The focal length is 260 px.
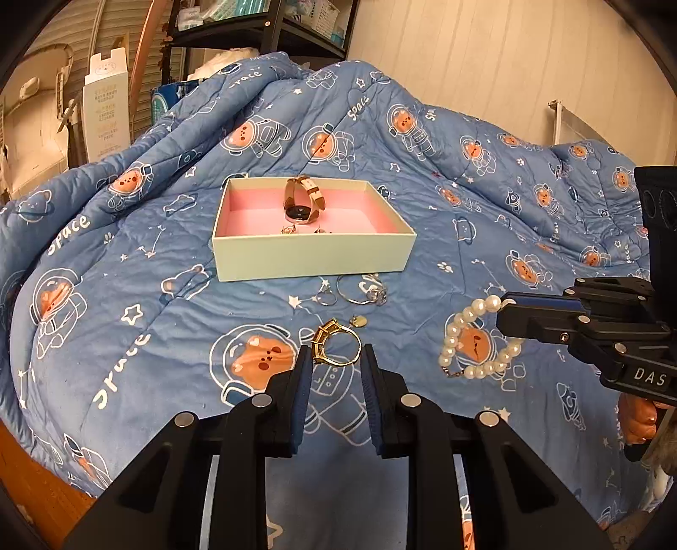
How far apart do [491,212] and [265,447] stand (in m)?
0.624

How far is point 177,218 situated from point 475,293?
15.52 inches

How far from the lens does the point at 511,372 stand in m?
0.205

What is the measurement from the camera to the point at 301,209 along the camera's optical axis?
1.114 ft

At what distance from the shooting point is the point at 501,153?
19.64 inches

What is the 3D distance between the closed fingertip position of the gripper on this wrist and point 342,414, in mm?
55

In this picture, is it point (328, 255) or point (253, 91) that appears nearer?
point (328, 255)

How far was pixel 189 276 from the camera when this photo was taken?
0.224 metres

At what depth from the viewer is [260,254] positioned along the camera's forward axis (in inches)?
8.71

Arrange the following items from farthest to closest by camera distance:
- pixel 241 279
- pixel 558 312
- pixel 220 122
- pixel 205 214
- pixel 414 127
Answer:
pixel 414 127 > pixel 220 122 > pixel 205 214 > pixel 241 279 > pixel 558 312

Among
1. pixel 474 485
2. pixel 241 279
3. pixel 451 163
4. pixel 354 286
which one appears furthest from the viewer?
pixel 451 163

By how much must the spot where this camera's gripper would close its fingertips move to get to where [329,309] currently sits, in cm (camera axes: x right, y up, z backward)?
(-0.7, 1.3, -10.0)

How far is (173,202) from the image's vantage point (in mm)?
312

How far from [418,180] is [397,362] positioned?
427 millimetres

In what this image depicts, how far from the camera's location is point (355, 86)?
395 mm

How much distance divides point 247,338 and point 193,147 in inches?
13.05

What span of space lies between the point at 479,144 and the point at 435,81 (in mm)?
878

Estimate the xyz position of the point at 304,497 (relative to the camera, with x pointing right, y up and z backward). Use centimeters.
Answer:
(-1.9, -11.9, -10.8)

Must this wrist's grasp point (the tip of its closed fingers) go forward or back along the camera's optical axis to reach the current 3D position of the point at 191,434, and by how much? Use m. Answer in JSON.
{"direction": "back", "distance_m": 0.072}

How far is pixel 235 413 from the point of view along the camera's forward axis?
7.0 centimetres

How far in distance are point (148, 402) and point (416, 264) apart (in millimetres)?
304

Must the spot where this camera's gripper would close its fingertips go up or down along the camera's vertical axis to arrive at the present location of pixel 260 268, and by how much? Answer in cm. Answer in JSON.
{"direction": "up", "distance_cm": 5.0}

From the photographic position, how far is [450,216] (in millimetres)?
410

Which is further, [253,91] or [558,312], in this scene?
[253,91]

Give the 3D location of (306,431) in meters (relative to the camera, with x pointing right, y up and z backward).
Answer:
(-0.019, -0.090, -0.140)

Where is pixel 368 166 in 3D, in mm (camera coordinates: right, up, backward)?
(59, 230, -462)
